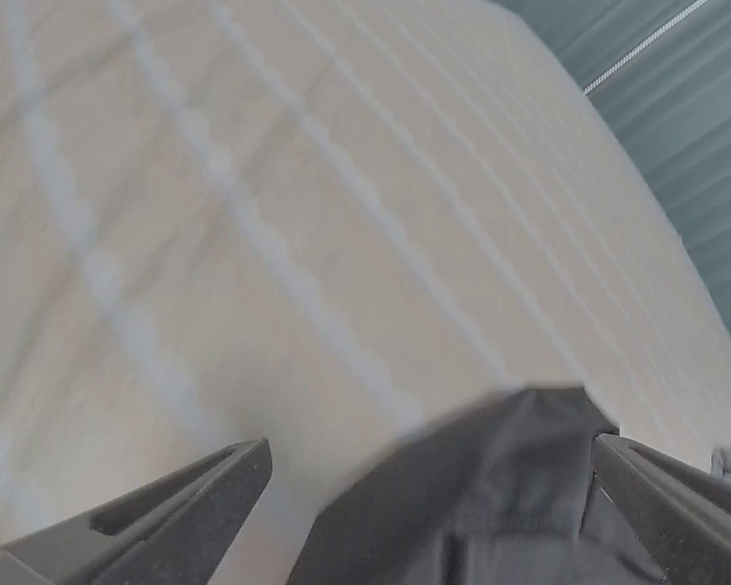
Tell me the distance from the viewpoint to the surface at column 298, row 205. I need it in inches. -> 7.8 in
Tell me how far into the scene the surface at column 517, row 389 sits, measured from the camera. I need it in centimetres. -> 22.4 cm
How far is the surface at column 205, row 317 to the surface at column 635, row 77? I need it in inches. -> 58.8 in
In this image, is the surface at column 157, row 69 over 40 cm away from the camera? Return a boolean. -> False
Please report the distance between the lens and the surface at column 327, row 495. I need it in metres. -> 0.147 m
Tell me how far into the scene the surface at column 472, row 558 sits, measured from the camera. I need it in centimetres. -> 13.9 cm
